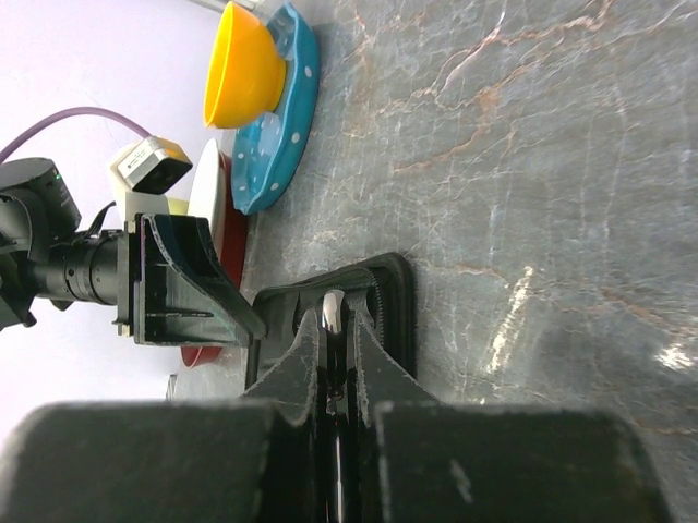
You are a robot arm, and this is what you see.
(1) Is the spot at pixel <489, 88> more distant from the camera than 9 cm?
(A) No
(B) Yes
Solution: (B) Yes
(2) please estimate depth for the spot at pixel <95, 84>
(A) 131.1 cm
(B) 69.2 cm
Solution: (B) 69.2 cm
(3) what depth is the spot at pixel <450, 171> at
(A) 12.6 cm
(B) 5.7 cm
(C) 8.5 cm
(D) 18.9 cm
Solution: (D) 18.9 cm
